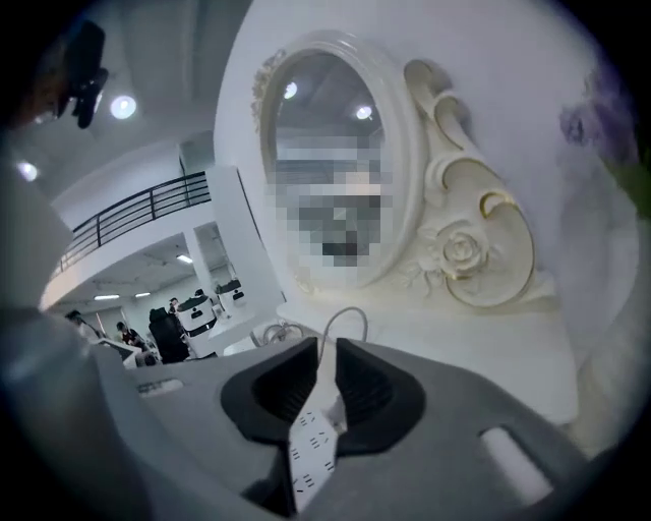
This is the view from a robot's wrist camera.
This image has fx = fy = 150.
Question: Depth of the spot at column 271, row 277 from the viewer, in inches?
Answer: about 42.1 in

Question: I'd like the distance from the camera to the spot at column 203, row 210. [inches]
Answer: about 100.0 in

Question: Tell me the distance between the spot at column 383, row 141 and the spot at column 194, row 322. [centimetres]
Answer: about 263.8 cm

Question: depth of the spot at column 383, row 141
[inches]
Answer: about 7.5 in

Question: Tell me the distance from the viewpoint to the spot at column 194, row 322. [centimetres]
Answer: about 166.6 cm

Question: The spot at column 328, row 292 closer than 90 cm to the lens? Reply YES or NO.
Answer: YES

